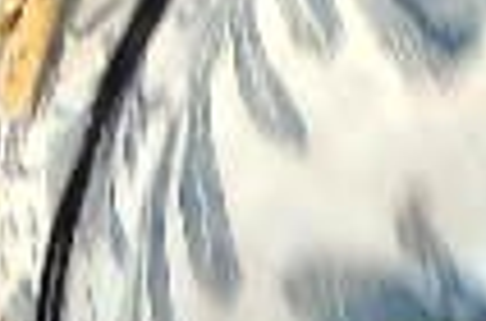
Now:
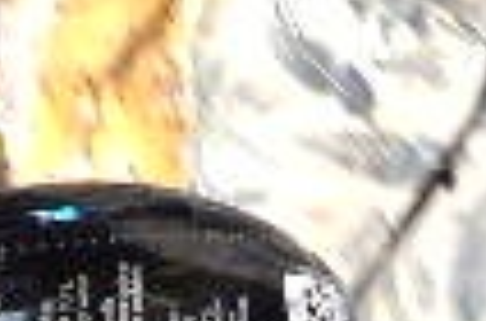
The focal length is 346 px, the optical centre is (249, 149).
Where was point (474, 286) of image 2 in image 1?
[415, 16]
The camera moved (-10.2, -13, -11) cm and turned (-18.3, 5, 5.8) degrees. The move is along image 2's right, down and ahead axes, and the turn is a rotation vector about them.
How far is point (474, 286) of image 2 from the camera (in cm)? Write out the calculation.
Same point in image 1: (415, 16)
Lens distortion: too large to triangulate
Depth ≈ 16.7 cm
